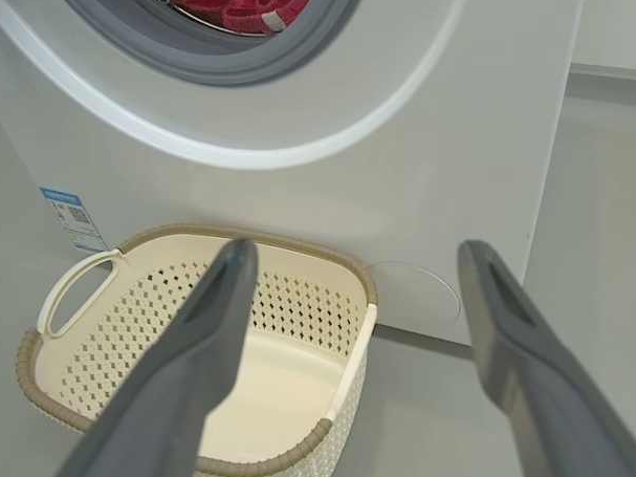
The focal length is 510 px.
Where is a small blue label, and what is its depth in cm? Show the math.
Location: (65, 203)
Edge pixels: (58, 191), (94, 252)
Span in pixels = √((94 − 58)² + (252 − 191)²) = 71 px
Physical span ≈ 8.7 cm
Distance from the camera = focal length × physical span / span in pixels = 510 × 8.7 / 71 = 62.5 cm
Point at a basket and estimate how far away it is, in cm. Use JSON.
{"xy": [279, 426], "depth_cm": 49.7}
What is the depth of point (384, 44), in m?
0.366
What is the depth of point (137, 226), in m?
0.582
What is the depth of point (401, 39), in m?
0.358
